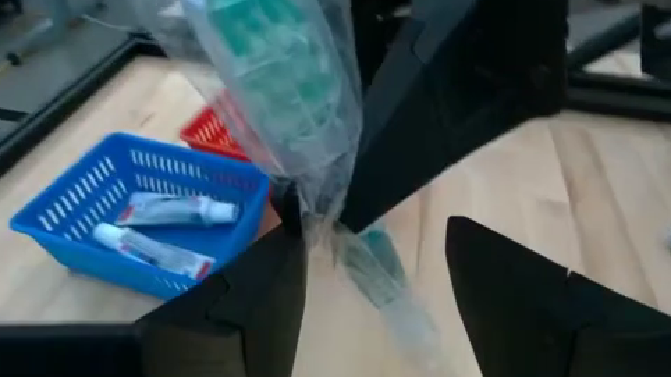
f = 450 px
jaw tip to the white cap near x=222, y=212 distance: 278mm
